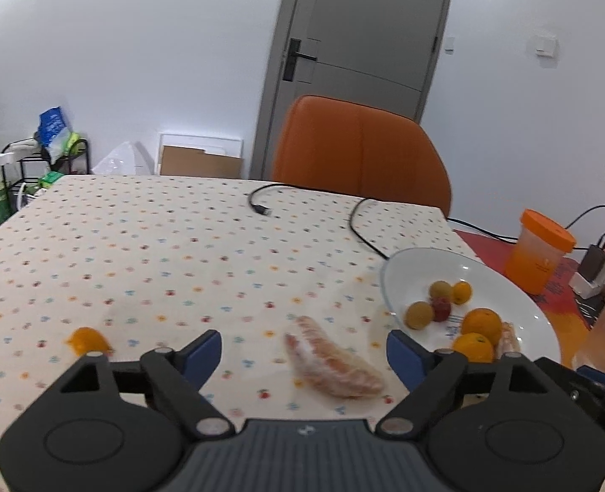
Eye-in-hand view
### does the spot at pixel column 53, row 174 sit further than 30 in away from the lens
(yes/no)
Yes

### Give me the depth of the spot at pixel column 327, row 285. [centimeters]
31.2 cm

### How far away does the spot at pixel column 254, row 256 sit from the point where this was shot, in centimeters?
33.3 cm

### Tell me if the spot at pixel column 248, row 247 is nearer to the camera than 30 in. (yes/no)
Yes

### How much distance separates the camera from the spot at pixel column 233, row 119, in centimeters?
158.3 cm

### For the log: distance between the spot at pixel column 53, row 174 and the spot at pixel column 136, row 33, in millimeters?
882 mm

